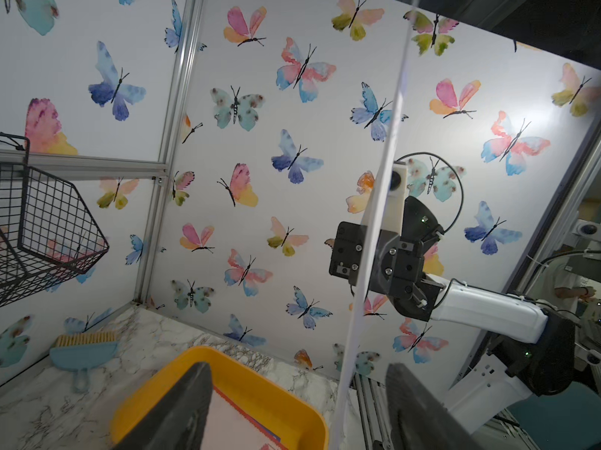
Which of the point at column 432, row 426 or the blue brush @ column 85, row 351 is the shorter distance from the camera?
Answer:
the point at column 432, row 426
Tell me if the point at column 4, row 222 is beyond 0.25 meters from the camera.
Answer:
yes
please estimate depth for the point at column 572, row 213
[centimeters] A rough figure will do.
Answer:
63 centimeters
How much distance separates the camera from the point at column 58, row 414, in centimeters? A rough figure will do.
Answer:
43 centimeters
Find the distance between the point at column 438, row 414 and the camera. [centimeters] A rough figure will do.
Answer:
6 centimeters
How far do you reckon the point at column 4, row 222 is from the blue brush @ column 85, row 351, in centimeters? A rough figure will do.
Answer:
32 centimeters
